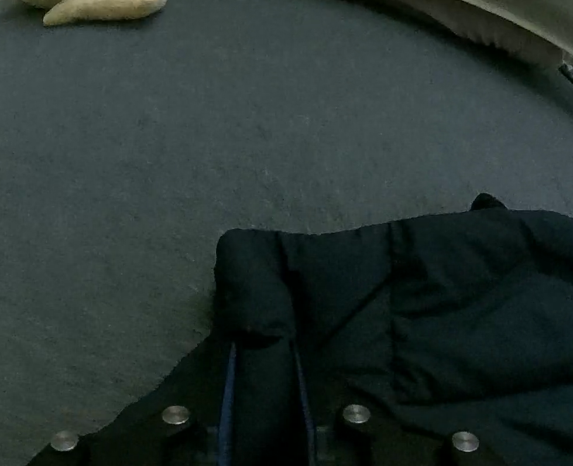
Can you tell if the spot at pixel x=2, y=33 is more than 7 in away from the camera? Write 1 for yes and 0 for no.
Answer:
1
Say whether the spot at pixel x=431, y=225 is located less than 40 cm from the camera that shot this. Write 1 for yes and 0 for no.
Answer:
1
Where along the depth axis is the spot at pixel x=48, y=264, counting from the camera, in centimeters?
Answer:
around 13.3 cm
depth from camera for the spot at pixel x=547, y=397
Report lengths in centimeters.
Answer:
around 10.8 cm
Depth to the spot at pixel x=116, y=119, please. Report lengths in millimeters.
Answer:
around 189 mm
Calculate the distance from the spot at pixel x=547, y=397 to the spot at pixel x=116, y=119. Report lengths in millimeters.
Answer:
around 261 mm
